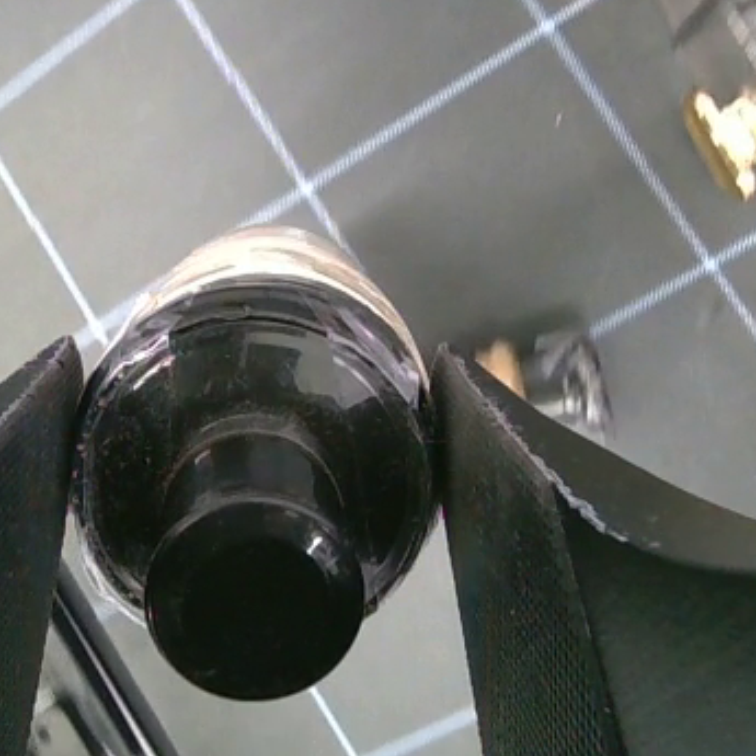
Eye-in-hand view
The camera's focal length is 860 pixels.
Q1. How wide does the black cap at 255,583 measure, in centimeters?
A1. Around 2.4 cm, I'd say.

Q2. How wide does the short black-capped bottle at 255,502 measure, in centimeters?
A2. Around 6.1 cm, I'd say.

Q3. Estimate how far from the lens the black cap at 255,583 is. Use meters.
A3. 0.097 m from the camera.

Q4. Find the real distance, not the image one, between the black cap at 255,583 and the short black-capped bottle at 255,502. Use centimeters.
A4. That's roughly 0.9 cm.

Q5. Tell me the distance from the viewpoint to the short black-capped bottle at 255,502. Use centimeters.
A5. Looks like 9.7 cm.

